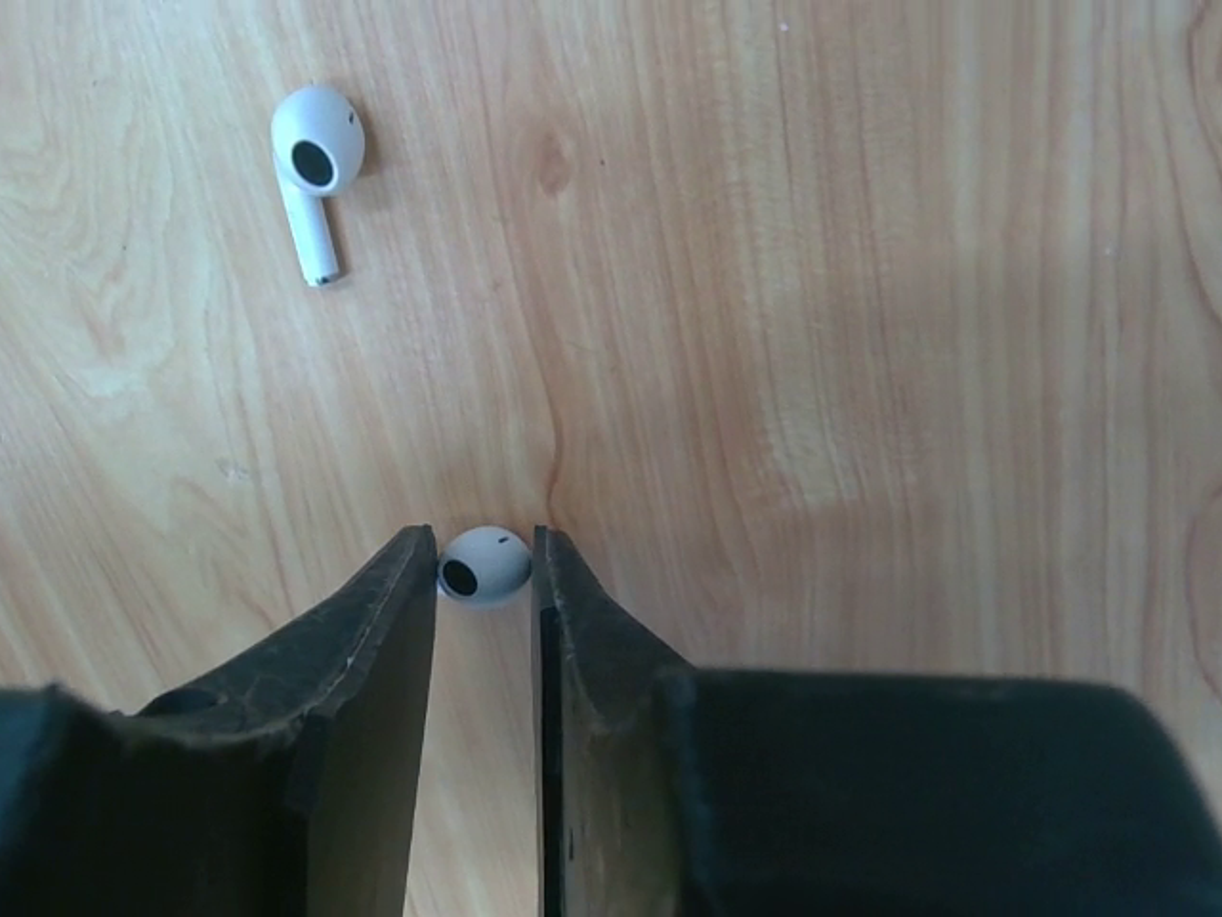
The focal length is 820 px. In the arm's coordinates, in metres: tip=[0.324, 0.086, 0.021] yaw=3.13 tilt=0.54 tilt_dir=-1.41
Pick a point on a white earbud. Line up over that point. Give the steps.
White earbud: at (319, 142)
Going straight down, the gripper lands at: (474, 547)
Offset right in the picture ≈ -0.020 m
Offset up in the picture ≈ 0.071 m
Picture right, in the arm's axes = (cos(yaw), sin(yaw)) = (cos(3.13), sin(3.13)) = (-1.000, 0.012)
Picture up, in the arm's axes = (-sin(yaw), cos(yaw)) = (-0.012, -1.000)
Move = offset right × picture right + offset up × picture up = -0.020 × (-1.000, 0.012) + 0.071 × (-0.012, -1.000) = (0.019, -0.071) m
Goal = tip + move = (0.324, 0.086) + (0.019, -0.071) = (0.343, 0.015) m
Length of the move = √(0.019² + (-0.071)²) = 0.073 m
Lined up before the move (within 0.02 m)? 0.073 ≥ 0.02, so no
